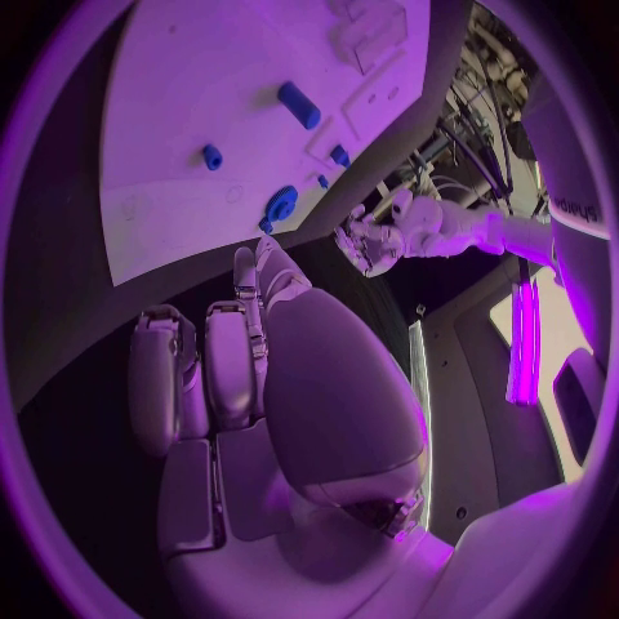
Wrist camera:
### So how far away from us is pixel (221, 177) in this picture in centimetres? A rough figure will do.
15

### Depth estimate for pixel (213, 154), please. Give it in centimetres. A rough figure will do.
10

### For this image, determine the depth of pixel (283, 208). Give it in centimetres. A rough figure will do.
25

